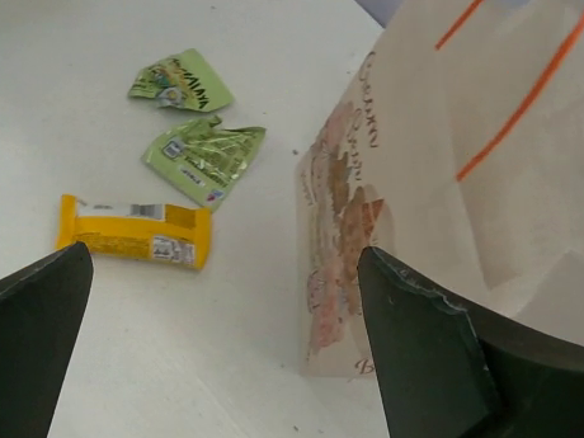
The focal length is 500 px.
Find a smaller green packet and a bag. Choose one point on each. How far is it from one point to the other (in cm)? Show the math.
Smaller green packet: pixel (182, 81), depth ≈ 52.0 cm
Bag: pixel (519, 221), depth ≈ 32.9 cm
Offset in the image plane ≈ 28.5 cm
Depth offset = 52.0 - 32.9 = 19.1 cm
Total distance = sqrt(offset in the image plane^2 + depth offset^2) = sqrt(28.5^2 + 19.1^2) = 34.3 cm
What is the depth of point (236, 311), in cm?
45.0
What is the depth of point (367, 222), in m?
0.314
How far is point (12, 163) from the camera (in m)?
0.467
